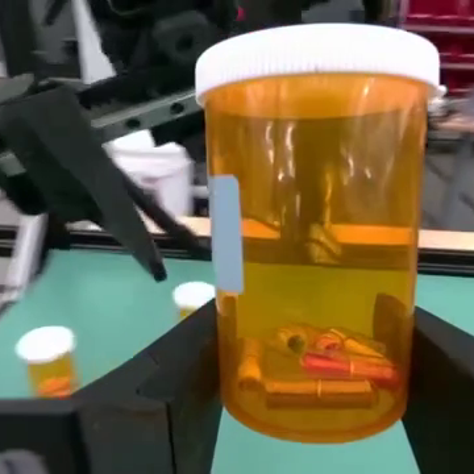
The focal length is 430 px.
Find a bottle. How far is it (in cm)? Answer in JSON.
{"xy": [315, 231], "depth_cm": 7.5}
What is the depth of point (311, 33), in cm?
6.6
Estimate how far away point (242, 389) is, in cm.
8.2
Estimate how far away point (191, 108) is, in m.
0.18
